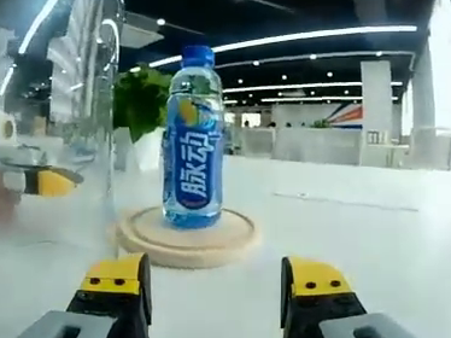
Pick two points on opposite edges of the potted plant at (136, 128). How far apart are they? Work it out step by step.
True span ≈ 27.6 cm
Endpoints: (133, 163), (144, 67)
Apparent span = √((144 − 133)² + (163 − 67)²) = 97 px
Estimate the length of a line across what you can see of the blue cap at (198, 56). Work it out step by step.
True span ≈ 3.6 cm
Endpoints: (182, 56), (214, 56)
Apparent span = 214 − 182 = 32 px
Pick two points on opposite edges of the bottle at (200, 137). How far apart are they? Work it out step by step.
True span ≈ 6.3 cm
Endpoints: (164, 137), (222, 137)
Apparent span = 222 − 164 = 58 px
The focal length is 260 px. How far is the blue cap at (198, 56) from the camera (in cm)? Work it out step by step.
Distance = focal length × true span ÷ apparent span = 260 × 3.6 ÷ 32 = 29.2 cm
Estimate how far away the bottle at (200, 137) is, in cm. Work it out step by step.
Distance = focal length × true span ÷ apparent span = 260 × 6.3 ÷ 58 = 28.2 cm
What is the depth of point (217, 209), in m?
0.283
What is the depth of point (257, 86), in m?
4.909
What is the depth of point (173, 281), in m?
0.181
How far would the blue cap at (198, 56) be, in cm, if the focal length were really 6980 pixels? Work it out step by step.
Distance = focal length × true span ÷ apparent span = 6980 × 3.6 ÷ 32 = 785.2 cm
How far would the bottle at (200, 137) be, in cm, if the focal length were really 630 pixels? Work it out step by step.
Distance = focal length × true span ÷ apparent span = 630 × 6.3 ÷ 58 = 68.4 cm
